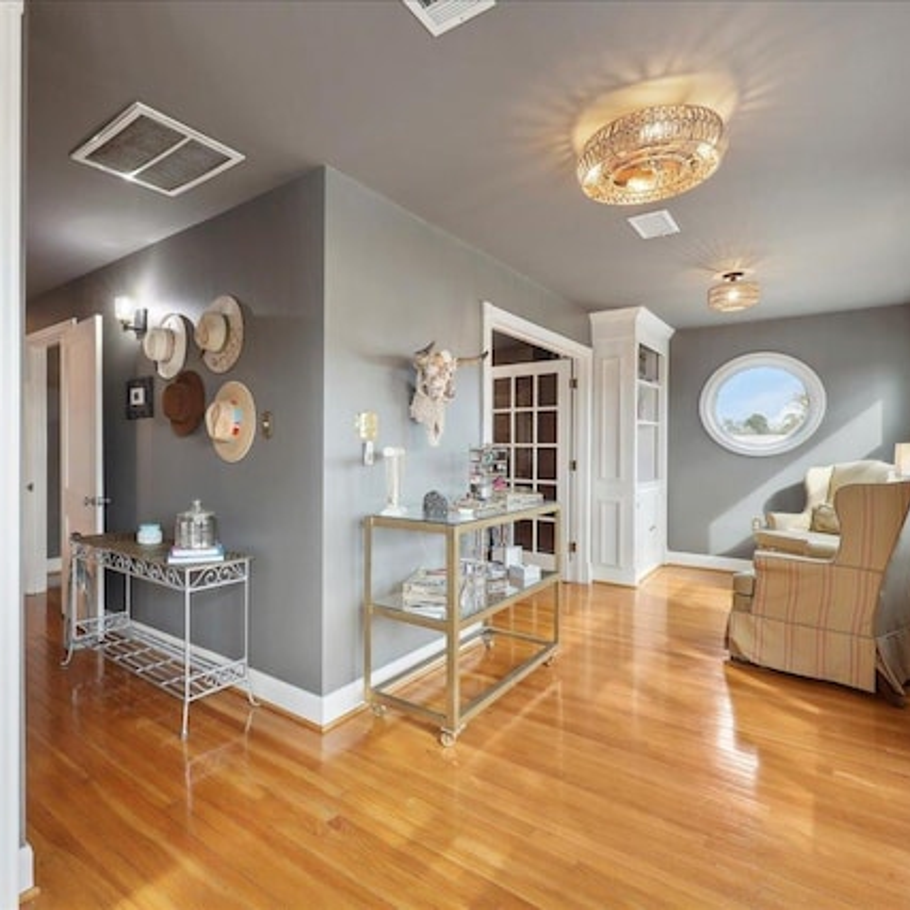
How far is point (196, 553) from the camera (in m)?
2.555
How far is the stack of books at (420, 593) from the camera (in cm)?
265.9
